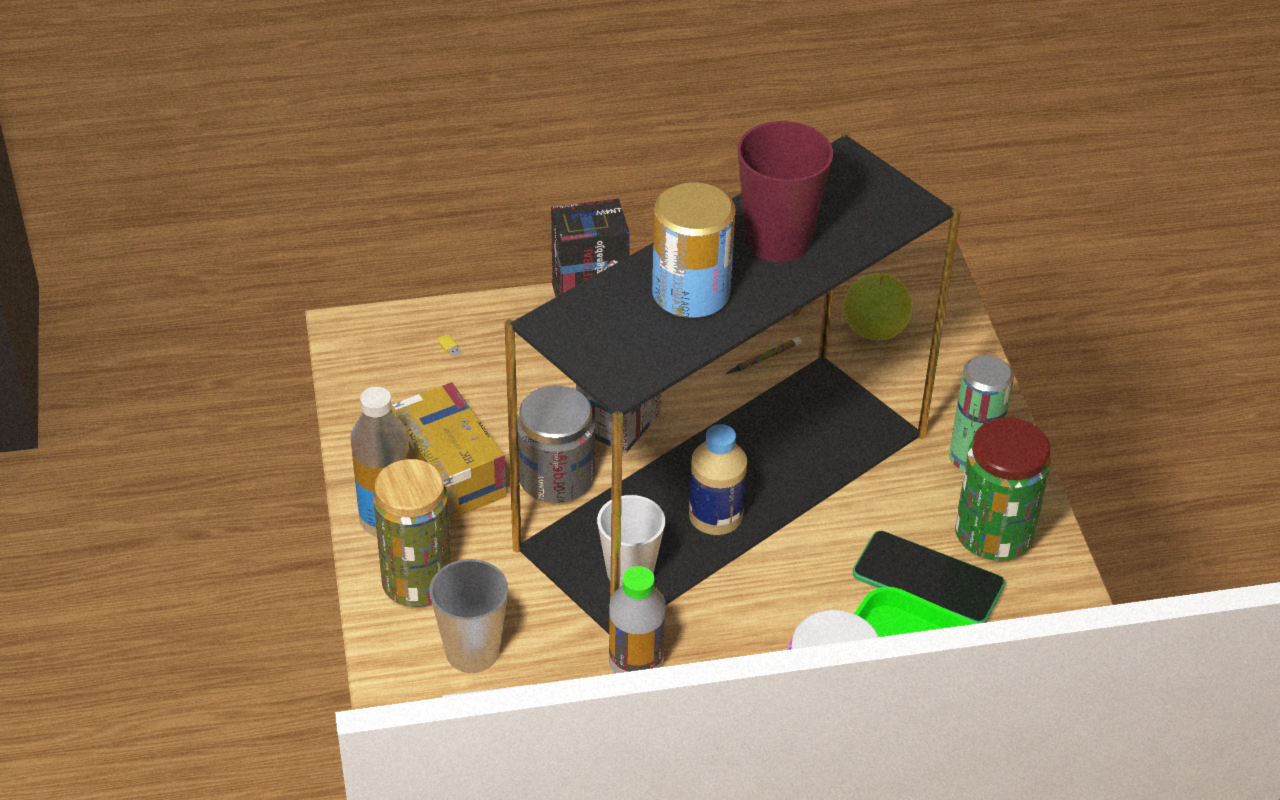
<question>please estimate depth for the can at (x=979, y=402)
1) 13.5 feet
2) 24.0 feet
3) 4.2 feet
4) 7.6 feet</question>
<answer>4</answer>
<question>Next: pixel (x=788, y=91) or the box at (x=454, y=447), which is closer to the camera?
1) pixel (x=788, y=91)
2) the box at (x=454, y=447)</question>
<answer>2</answer>
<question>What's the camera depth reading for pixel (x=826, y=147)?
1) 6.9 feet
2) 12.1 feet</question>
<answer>1</answer>
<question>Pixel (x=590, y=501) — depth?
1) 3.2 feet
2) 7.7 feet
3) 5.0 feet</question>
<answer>2</answer>
